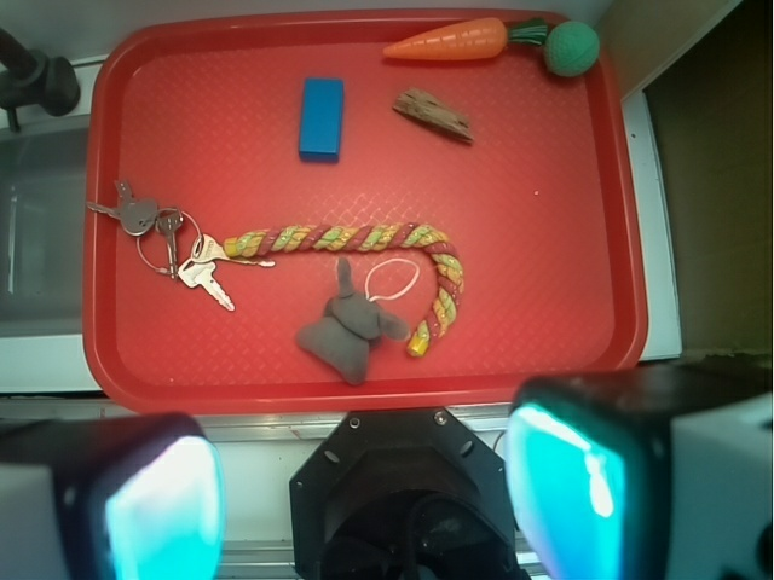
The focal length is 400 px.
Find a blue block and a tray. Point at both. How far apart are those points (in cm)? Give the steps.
Blue block: at (321, 119), depth ≈ 28.9 cm
Tray: at (133, 351), depth ≈ 28.2 cm
Difference in the image plane ≈ 21.7 cm
Depth difference = 28.9 - 28.2 = 0.7 cm
Distance = √(difference in the image plane² + depth difference²) = √(21.7² + 0.7²) = 21.7 cm
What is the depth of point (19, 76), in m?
0.263
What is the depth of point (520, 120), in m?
0.302
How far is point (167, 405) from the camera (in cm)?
26.9
